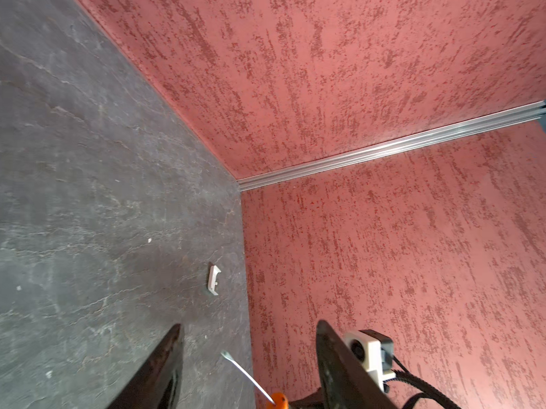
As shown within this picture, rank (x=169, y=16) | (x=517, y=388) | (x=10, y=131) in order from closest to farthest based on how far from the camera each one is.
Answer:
(x=10, y=131) < (x=169, y=16) < (x=517, y=388)

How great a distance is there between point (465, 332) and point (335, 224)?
40.8cm

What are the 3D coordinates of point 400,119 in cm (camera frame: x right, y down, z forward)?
(36.3, -23.0, 70.2)

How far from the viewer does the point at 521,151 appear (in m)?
0.75

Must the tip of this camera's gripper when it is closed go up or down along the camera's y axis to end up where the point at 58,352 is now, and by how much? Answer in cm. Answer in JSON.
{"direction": "down", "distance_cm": 8.4}

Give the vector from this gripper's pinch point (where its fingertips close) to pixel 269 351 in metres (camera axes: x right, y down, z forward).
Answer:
(-0.004, 0.385, 0.638)

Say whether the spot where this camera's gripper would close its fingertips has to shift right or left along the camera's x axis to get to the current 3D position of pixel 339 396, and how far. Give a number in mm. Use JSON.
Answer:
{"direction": "right", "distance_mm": 31}

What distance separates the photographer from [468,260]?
2.282ft

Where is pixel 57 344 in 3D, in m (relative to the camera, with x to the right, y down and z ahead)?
(-0.209, 0.127, 0.203)

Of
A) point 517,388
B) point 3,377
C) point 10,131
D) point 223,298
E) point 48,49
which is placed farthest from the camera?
point 517,388

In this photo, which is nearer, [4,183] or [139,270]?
[4,183]

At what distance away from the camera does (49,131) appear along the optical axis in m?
0.23

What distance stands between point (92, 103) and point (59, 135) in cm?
7.4

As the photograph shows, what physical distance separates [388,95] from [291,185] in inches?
15.80

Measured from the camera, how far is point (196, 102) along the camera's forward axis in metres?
0.52

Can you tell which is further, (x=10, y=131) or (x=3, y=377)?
(x=10, y=131)

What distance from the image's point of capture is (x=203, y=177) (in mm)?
576

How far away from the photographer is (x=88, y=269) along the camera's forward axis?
0.24 meters

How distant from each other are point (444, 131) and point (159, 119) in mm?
844

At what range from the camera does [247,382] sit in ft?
2.01

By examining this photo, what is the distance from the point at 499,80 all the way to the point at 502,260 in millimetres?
431

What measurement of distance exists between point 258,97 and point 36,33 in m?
0.38

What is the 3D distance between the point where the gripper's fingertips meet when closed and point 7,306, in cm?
22.9

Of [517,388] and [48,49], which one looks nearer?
[48,49]

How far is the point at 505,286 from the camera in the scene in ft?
2.17

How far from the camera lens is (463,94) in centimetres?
64.4

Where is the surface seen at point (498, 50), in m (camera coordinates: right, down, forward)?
(0.467, -0.301, 0.530)
